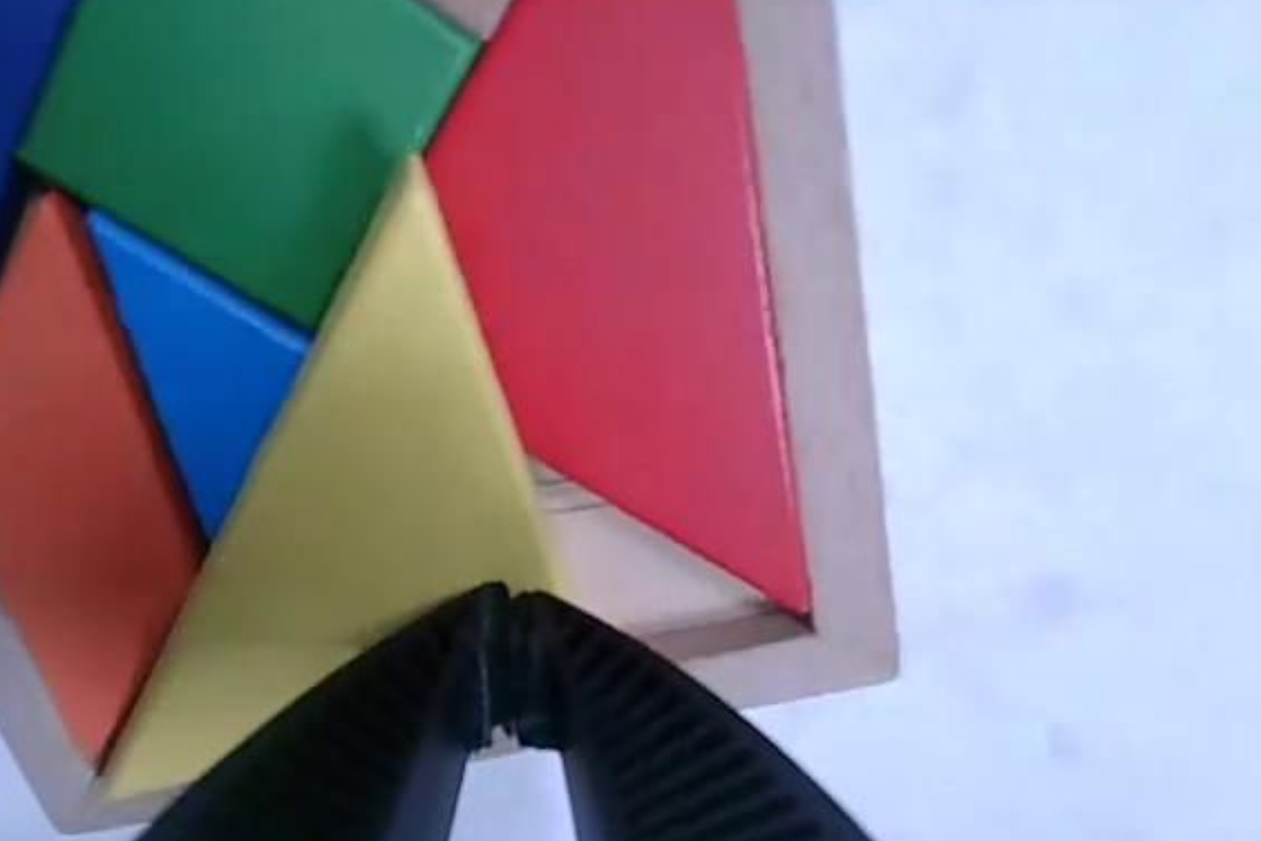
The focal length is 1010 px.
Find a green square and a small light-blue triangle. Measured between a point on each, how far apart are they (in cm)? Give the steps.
Green square: pixel (244, 117), depth: about 10.0 cm
Small light-blue triangle: pixel (200, 363), depth: about 11.1 cm
Gap across the image: about 2.5 cm
Depth gap = 11.1 - 10.0 = 1.1 cm
Total distance = sqrt(gap across the image^2 + depth gap^2) = sqrt(2.5^2 + 1.1^2) = 2.7 cm
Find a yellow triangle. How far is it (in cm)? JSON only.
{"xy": [378, 517], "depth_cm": 11.9}
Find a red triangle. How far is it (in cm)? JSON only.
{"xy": [624, 249], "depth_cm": 10.7}
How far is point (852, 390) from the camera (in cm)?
11.3
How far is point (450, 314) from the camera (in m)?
0.108
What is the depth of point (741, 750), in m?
0.097
